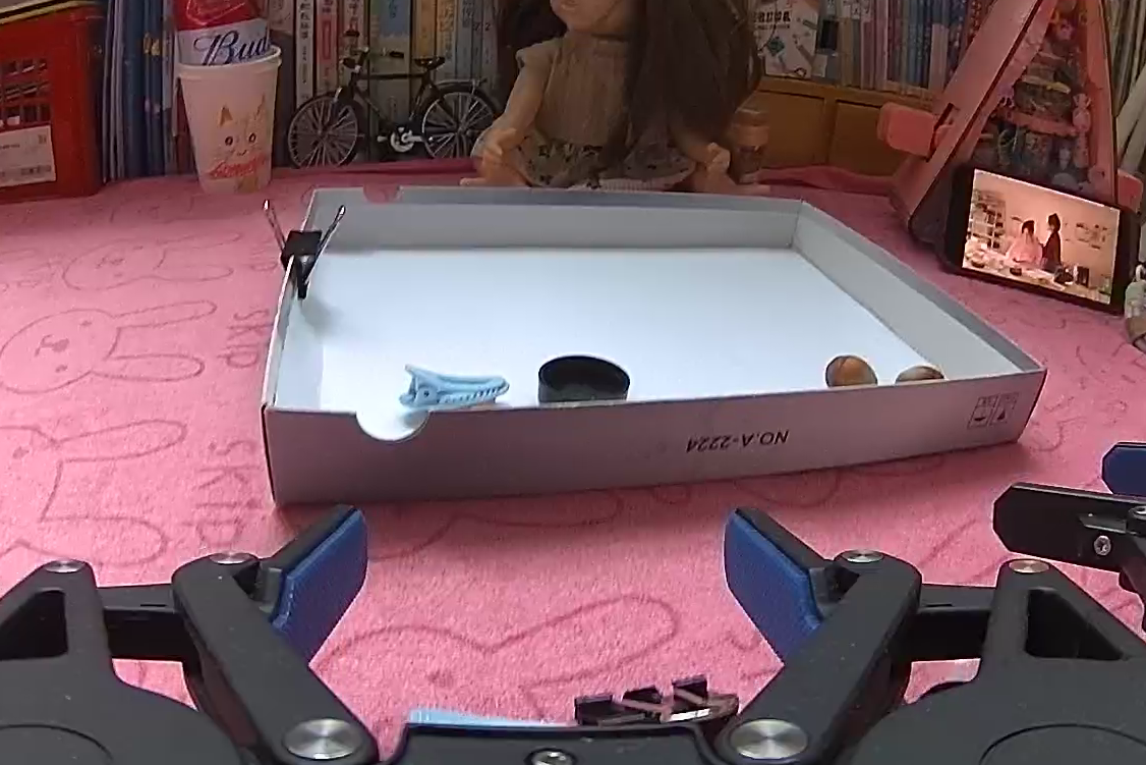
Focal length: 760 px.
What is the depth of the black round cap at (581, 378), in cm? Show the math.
Physical span ~ 3.4 cm
Opposite edges: (539, 381), (628, 375)
Span in pixels = sqrt((628 - 539)**2 + (381 - 375)**2) = 89 px
Depth = focal length * physical span / span in pixels = 760 * 3.4 / 89 = 29.0 cm
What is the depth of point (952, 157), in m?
0.49
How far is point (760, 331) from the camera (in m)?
0.36
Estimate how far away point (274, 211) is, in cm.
48.5
